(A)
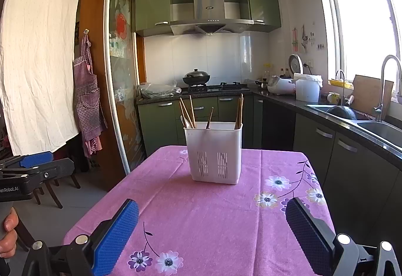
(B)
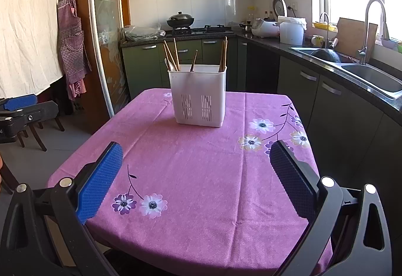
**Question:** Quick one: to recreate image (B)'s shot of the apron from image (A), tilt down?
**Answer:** yes

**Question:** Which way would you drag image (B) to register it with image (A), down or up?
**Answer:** down

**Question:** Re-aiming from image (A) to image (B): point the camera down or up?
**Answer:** down

